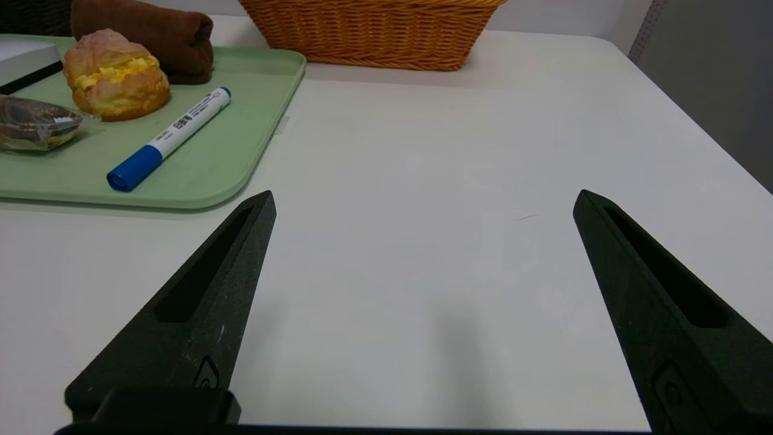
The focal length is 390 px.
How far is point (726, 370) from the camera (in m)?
0.063
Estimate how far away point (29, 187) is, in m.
0.266
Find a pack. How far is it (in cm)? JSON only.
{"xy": [32, 124], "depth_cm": 27.8}
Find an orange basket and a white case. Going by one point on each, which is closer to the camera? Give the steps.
Orange basket: at (374, 32), depth ≈ 41.3 cm
White case: at (23, 60), depth ≈ 37.1 cm
Compare the depths: 37.1 < 41.3
Answer: white case
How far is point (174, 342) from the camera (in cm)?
6.7
